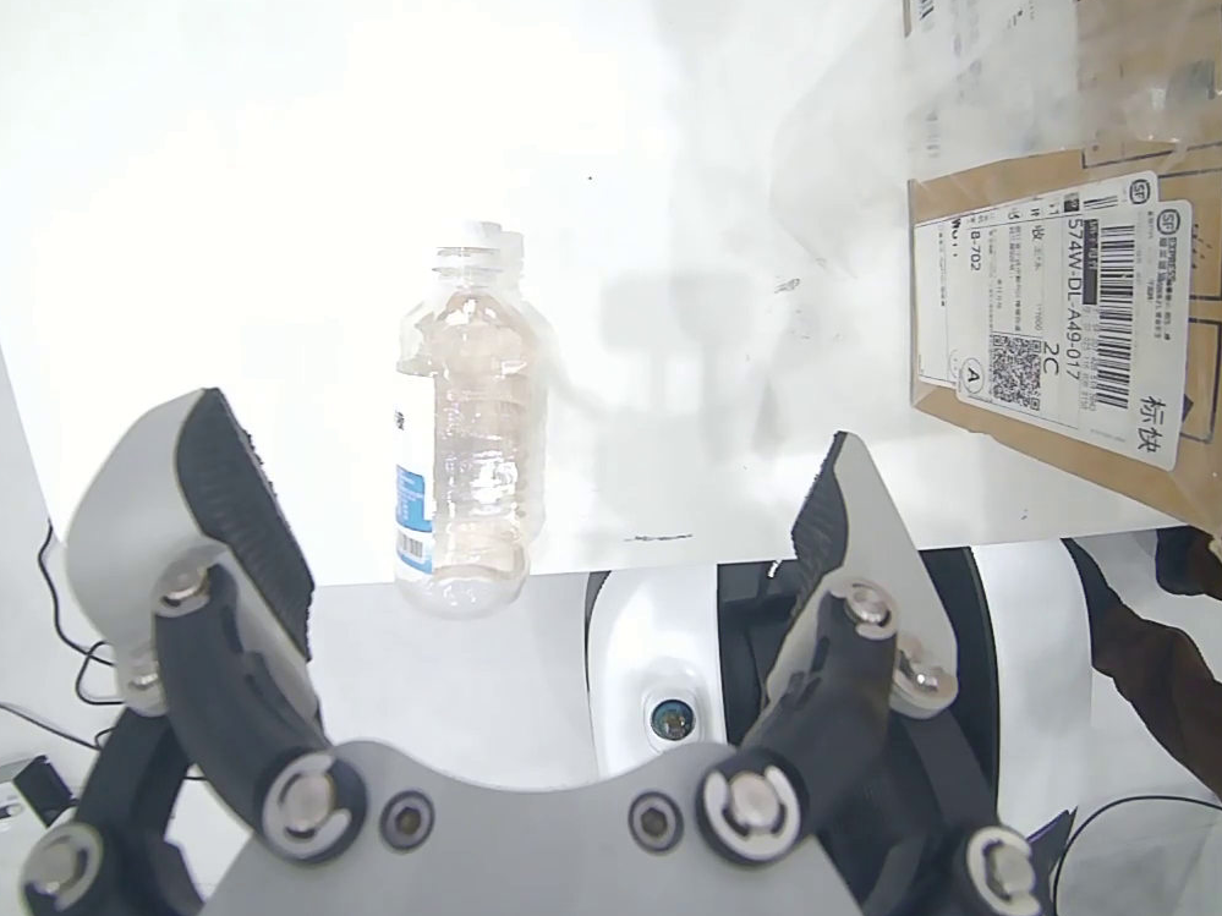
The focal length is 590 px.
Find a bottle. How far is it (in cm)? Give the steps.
Location: (469, 405)
Endpoints: (395, 419), (537, 419)
Apparent span = 537 - 395 = 142 px
Real span ~ 6.8 cm
Depth = focal length * real span / apparent span = 590 * 6.8 / 142 = 28.3 cm
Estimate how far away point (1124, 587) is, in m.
0.92
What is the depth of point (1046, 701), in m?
0.62
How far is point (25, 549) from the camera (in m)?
1.07
